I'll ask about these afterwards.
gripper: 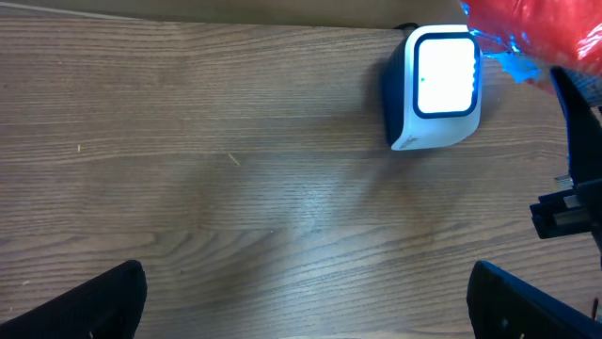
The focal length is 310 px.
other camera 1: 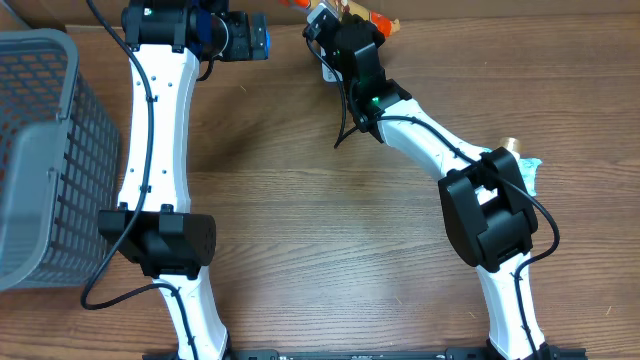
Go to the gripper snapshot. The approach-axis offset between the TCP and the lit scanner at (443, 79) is 258 mm.
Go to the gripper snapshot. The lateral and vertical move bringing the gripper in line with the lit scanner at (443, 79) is 148 mm right and 18 mm up.
